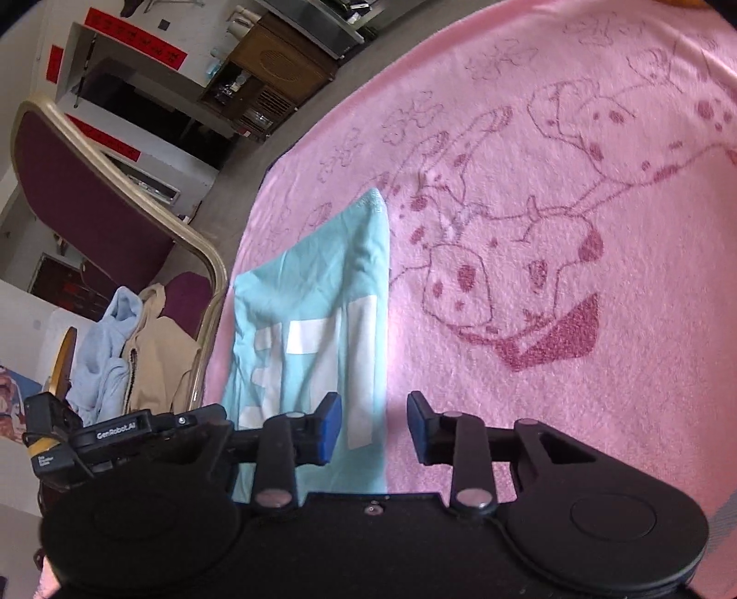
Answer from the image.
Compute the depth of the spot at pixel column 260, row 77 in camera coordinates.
1655 mm
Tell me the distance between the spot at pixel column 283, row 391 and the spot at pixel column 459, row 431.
173 mm
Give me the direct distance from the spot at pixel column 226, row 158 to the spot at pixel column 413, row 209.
3593 mm
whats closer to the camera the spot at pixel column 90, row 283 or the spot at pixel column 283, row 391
the spot at pixel column 283, row 391
